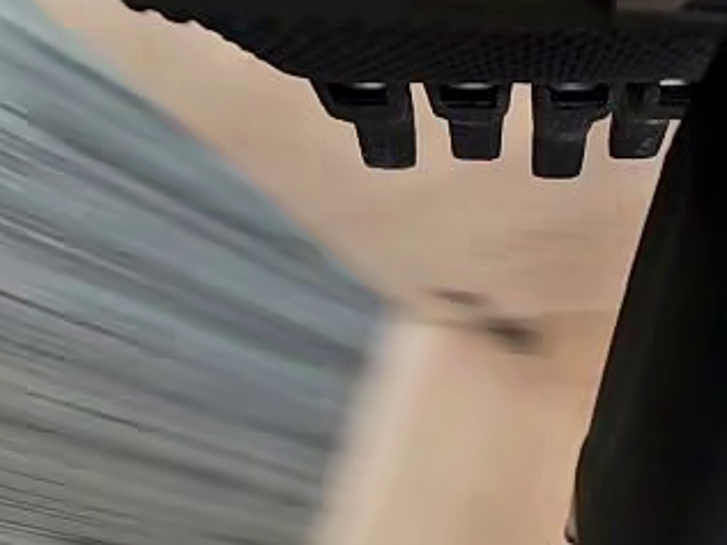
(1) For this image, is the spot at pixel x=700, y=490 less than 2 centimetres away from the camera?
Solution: No
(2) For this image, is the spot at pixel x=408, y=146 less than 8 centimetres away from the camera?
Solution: No
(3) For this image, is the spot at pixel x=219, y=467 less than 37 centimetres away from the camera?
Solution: No
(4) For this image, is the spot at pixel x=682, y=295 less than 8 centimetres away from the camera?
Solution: Yes
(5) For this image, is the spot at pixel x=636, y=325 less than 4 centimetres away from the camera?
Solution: No
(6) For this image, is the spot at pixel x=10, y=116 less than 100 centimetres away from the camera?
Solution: Yes
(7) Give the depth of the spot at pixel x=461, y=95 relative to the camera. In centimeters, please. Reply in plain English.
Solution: In this image, the depth of the spot at pixel x=461, y=95 is roughly 14 centimetres.
